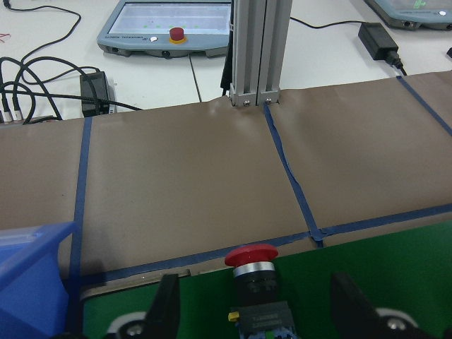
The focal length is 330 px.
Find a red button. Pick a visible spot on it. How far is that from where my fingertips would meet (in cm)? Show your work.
Where the fingertips would meet: at (253, 288), depth ≈ 16.0 cm
Red button: at (252, 258), depth ≈ 24.4 cm
Ahead = object depth − fingertip depth = 24.4 − 16.0 = 8.4 cm
Right of the fingertips ≈ 0.6 cm
Down from the fingertips ≈ 0.8 cm
Total distance = √(ahead² + right² + down²) = √(8.4² + 0.6² + 0.8²) = 8.5 cm
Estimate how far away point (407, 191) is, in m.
0.384
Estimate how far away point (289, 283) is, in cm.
24.2
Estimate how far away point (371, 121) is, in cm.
45.9
